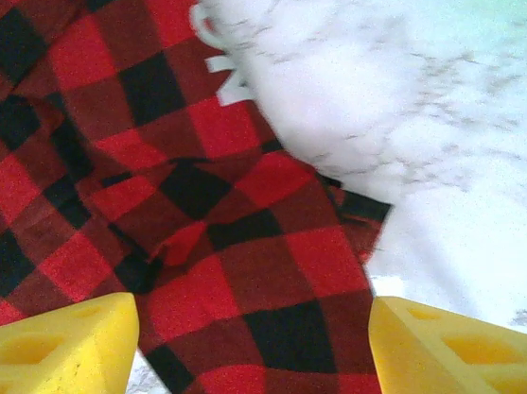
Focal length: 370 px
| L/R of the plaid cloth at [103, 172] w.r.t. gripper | Left. |
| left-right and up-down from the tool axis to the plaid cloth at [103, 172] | Left by 10.7 cm, down by 3.9 cm. |
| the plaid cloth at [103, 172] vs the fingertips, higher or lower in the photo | Higher. |
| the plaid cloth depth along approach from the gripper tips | 16.7 cm. |
